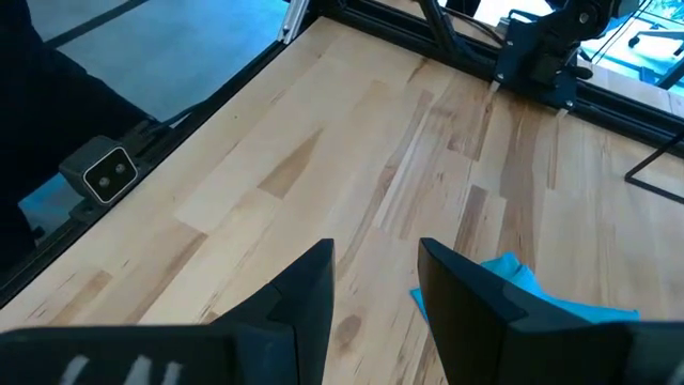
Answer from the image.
With respect to the gripper tips, the lateral displacement of the blue cloth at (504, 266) is 5.6 inches to the right.
To aim directly at the blue cloth, the end effector must shift, in its own camera frame, down.
Along the gripper's pointing direction, the blue cloth lies ahead of the fingertips by 7.7 inches.
